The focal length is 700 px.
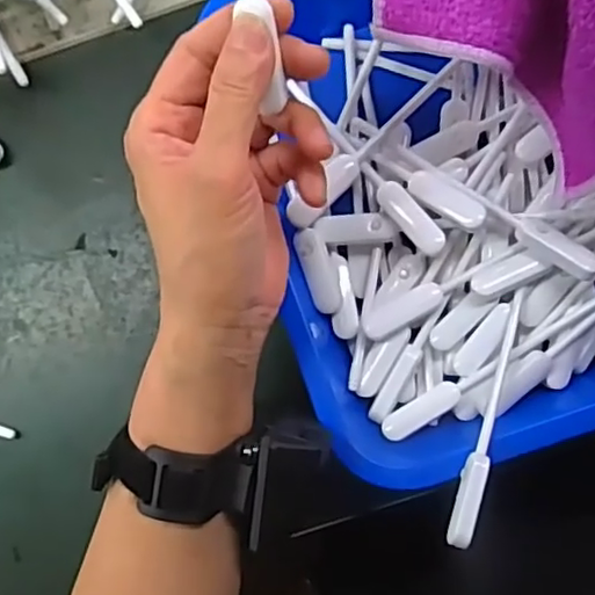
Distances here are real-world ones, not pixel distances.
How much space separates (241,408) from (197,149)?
12.2 cm

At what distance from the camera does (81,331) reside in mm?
414

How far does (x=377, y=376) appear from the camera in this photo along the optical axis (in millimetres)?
368

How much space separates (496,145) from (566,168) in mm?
42

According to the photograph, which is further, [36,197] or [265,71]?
[36,197]

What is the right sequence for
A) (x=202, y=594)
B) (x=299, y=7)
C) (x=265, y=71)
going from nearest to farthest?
(x=265, y=71)
(x=202, y=594)
(x=299, y=7)

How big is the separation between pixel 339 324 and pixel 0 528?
22.8 cm

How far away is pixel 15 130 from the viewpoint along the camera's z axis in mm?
428

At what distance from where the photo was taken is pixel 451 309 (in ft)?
1.201

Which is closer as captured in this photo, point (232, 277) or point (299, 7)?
point (232, 277)

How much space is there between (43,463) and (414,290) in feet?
0.766

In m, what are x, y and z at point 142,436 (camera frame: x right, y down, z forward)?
(-0.069, 0.065, 0.322)

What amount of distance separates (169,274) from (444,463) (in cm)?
16.1

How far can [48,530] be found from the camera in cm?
40.7

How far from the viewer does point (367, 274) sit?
378 mm

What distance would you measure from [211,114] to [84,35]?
183 millimetres

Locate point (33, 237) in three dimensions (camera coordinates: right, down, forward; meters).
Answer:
(-0.147, -0.031, 0.422)

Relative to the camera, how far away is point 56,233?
42.1cm

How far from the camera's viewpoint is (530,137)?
14.10 inches

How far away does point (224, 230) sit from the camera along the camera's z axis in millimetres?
285

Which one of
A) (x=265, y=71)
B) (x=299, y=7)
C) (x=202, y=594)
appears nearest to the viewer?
(x=265, y=71)

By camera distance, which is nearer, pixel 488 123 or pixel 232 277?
pixel 232 277

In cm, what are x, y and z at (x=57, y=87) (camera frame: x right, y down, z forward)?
(-13.2, -11.4, 42.6)
